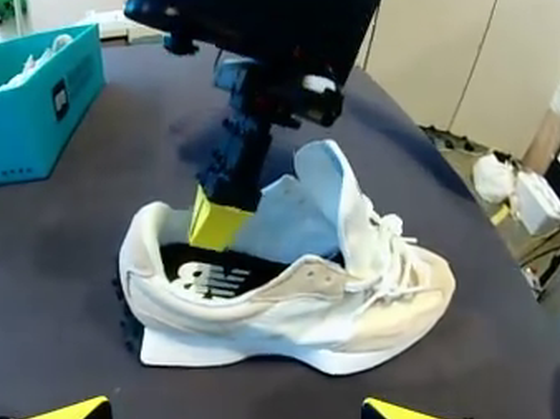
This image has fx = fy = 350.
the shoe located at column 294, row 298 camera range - 20.9 cm
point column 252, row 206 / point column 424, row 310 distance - 17.3 cm
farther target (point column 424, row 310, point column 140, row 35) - point column 140, row 35
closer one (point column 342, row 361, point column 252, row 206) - point column 252, row 206
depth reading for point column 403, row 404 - 24.9 cm
